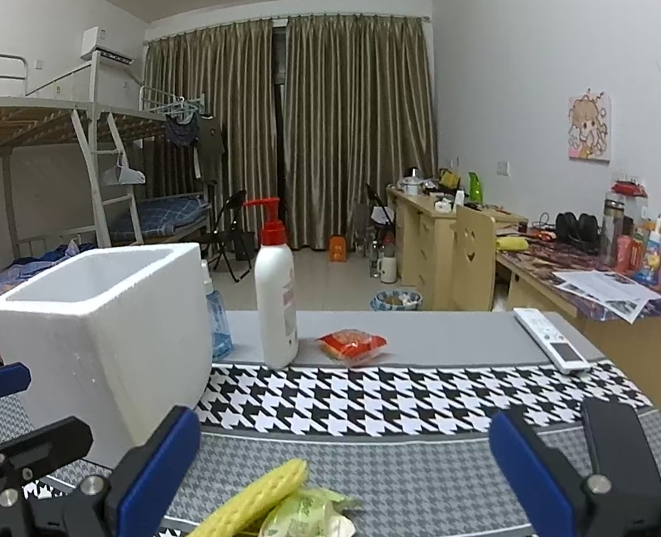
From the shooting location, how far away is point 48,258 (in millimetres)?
1605

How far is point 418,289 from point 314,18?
10.650 feet

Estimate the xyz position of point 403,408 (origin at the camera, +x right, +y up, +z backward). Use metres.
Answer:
(0.076, -0.143, -0.336)

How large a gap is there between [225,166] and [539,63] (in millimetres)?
3250

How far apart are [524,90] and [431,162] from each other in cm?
202.1

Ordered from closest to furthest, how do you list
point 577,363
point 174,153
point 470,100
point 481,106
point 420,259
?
point 577,363
point 420,259
point 481,106
point 470,100
point 174,153

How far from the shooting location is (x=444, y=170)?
301.8 cm

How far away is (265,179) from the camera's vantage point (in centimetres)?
378.4

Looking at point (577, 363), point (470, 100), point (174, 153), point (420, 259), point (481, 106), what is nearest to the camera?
point (577, 363)

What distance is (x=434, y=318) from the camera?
53.9cm

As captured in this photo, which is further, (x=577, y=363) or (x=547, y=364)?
(x=547, y=364)

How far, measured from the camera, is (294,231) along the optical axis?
12.845 ft

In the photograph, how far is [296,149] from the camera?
3.676 meters

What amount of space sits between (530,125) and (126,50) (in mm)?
4092

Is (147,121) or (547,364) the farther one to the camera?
(147,121)

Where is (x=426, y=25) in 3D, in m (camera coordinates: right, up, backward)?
(1.043, 2.840, -3.231)

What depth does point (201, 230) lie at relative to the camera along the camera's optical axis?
374.5 cm

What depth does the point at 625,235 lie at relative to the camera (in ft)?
2.833

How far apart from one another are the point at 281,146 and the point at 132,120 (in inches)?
72.86

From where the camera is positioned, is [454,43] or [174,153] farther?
[174,153]

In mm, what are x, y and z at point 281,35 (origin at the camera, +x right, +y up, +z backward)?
(-584, 2707, -3387)

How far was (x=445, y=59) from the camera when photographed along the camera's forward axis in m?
2.974

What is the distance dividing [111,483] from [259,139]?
3.963 meters
